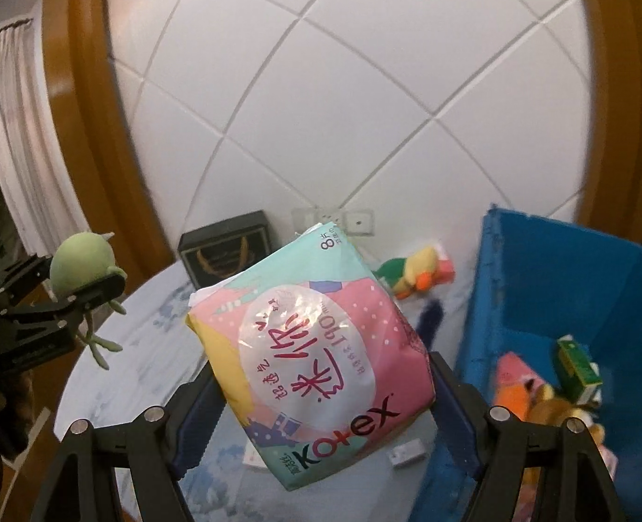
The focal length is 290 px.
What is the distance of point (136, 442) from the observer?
5.6cm

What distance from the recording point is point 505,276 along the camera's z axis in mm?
533

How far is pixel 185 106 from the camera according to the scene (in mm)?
770

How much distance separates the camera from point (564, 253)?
435 mm

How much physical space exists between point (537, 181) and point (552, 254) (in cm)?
26.3

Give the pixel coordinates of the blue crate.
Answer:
[581, 294]

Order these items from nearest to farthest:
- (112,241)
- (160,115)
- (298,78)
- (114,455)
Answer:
(114,455), (298,78), (160,115), (112,241)

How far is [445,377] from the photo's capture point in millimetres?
88

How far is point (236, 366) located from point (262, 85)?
0.798 m

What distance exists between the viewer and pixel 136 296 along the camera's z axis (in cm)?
93.0

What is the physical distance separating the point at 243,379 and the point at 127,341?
899 mm

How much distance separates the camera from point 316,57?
0.601m

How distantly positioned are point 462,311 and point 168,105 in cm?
110.0

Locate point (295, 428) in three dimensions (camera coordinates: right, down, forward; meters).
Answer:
(-0.009, 0.056, 0.085)

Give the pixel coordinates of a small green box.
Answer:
[576, 369]

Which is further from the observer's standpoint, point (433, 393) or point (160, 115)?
point (160, 115)

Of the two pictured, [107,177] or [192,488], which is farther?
[107,177]

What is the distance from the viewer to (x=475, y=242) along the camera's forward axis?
755mm

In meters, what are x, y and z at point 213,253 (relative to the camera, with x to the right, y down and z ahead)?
(-0.318, -0.025, 0.819)
